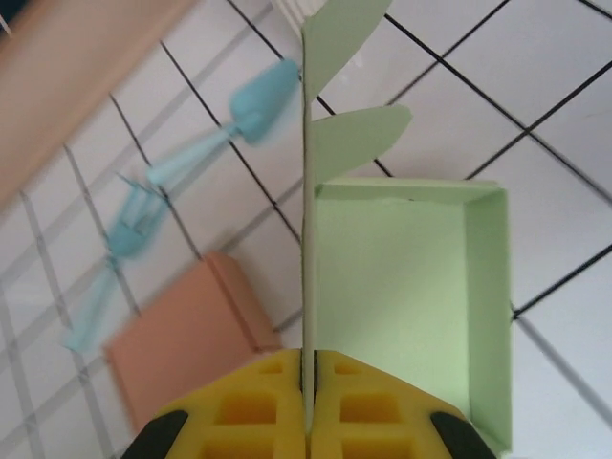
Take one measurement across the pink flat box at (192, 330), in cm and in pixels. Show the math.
Physical size: about 15.6 cm
Endpoints: (113, 377), (254, 294)
Size in pixels = sqrt((254 - 113)^2 + (377 - 294)^2) = 164 px
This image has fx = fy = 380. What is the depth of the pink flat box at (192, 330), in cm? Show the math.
Distance from the camera = focal length * physical size / size in pixels = 380 * 15.6 / 164 = 36.1 cm
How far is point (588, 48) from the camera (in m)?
0.286
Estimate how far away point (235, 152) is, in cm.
40.4
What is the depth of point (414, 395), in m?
0.068
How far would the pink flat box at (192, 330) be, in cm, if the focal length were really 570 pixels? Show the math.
Distance from the camera = focal length * physical size / size in pixels = 570 * 15.6 / 164 = 54.2 cm
